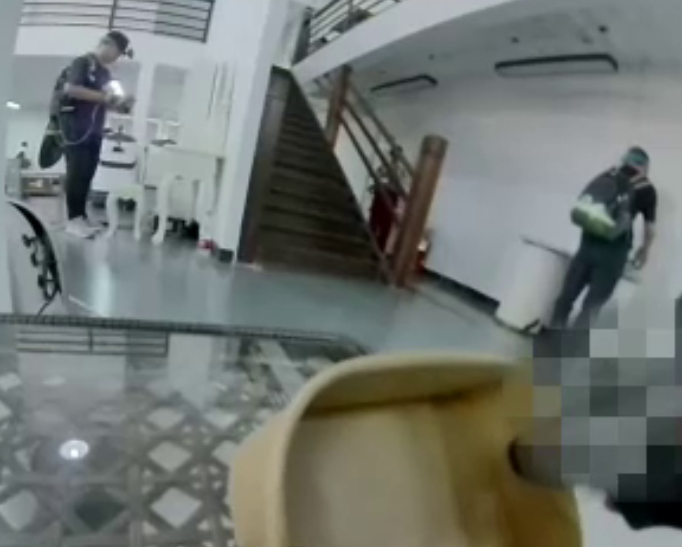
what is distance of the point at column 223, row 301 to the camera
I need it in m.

1.578

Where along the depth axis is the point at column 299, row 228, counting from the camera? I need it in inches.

119.9

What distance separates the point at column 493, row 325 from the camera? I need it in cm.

294.8

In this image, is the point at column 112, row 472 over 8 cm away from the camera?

yes

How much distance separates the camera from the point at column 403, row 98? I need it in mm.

5399

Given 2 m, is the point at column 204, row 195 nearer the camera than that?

no

